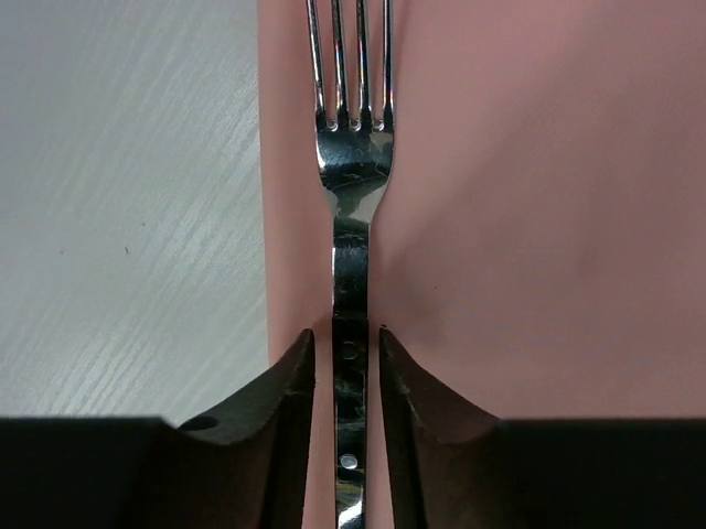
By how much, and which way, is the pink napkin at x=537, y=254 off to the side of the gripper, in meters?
0.063 m right, roughly.

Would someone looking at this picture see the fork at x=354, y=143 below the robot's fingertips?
No.

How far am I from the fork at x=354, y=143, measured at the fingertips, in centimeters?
The gap is 6.1 cm.

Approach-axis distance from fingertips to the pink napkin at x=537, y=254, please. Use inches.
0.5 in or so.

